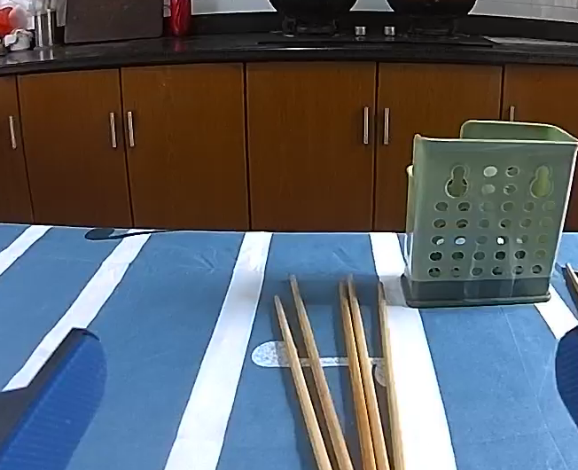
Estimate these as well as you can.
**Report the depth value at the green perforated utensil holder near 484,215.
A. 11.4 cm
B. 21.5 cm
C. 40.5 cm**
C.

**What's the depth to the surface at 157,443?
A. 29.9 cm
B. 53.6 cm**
A.

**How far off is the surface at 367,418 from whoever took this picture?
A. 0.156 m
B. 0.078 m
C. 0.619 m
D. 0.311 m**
D.

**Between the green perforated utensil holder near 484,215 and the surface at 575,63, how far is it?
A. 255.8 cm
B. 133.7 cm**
B.

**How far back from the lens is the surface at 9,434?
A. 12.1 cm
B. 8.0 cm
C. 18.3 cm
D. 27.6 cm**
B.

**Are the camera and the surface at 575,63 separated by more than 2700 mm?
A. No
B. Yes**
A.

